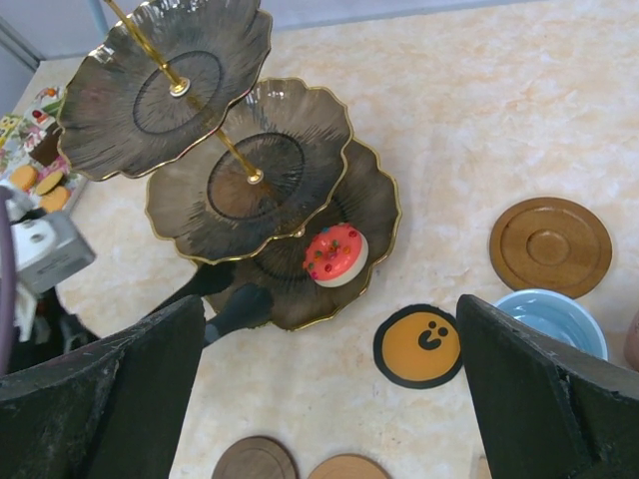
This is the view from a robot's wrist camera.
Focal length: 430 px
### How far does the camera sit from the three-tier stand at pixel [298, 140]? A rough figure will do. Use a full sentence.
Along the camera's viewing axis, the three-tier stand at pixel [298, 140] is 405 millimetres out.

### Please compute the straight-line distance between point [614, 162] and the light blue mug at pixel [550, 319]. A rough figure will do. Reply in plain English.
Straight-line distance, point [614, 162] to the light blue mug at pixel [550, 319]: 206 millimetres.

### In three-dimensional space, how far apart are point [177, 219] and the three-tier stand at pixel [298, 140]? A rough figure will do. Use a full sentence.
A straight line from point [177, 219] to the three-tier stand at pixel [298, 140] would be 133 millimetres long.

### How far away from the viewer does the light blue mug at pixel [550, 319] sit? A rough figure will do. Use a full sentence.
From the lens, the light blue mug at pixel [550, 319] is about 352 millimetres away.

